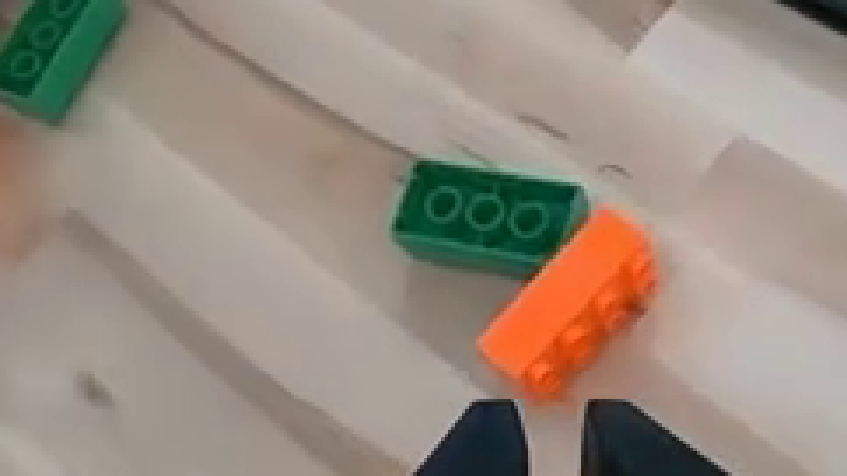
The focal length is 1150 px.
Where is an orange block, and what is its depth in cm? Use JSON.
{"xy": [589, 292], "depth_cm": 37.0}
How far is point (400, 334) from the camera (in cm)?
41.5
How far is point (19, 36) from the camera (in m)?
0.494
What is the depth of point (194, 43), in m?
0.494
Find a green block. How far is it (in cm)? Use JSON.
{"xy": [75, 15], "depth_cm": 48.7}
